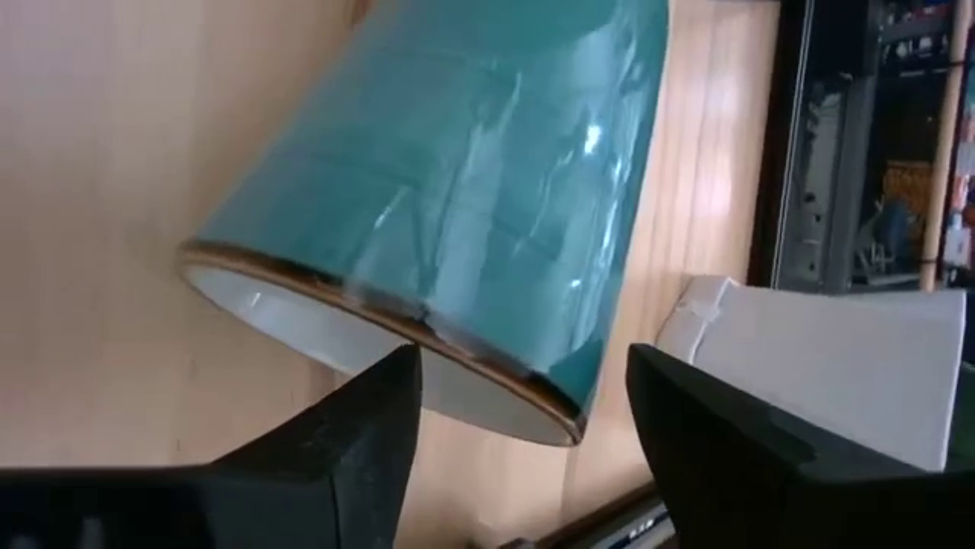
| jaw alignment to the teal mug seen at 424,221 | 2 cm left; 3 cm up. |
